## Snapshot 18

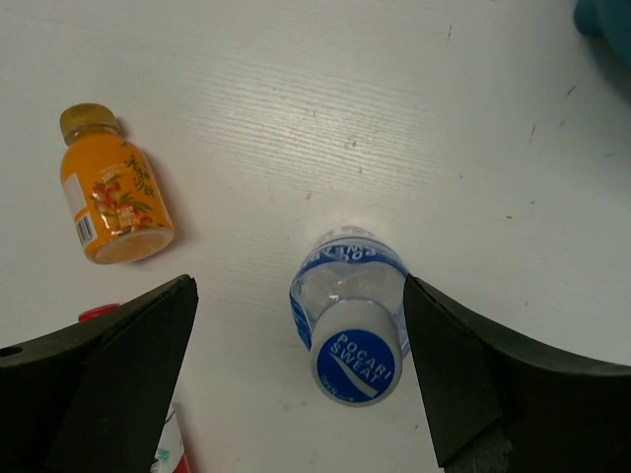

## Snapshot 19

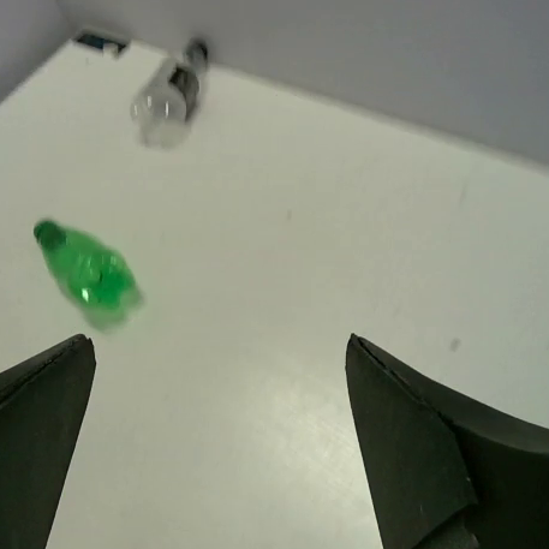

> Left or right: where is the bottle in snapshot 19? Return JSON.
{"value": "left"}
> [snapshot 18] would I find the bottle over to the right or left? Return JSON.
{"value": "left"}
